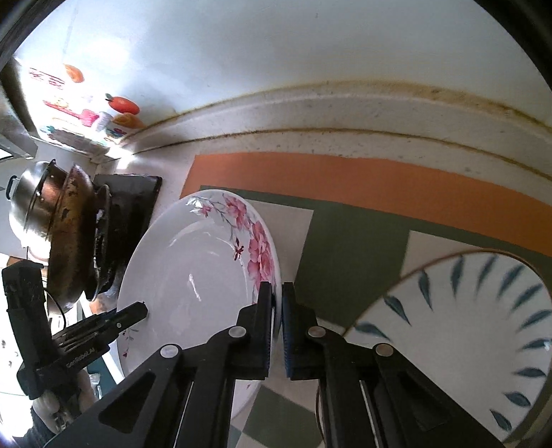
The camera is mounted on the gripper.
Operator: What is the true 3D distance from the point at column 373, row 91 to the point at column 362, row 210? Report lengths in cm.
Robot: 8.6 centimeters.
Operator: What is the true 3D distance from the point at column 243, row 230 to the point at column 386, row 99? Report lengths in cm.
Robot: 13.9 centimeters.
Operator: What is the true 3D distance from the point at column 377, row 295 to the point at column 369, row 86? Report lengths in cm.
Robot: 14.3 centimeters.
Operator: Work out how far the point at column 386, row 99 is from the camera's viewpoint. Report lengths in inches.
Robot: 4.8 inches.
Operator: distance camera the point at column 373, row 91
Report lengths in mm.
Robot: 121 millimeters.
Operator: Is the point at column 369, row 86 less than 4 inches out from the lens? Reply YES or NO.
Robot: NO.
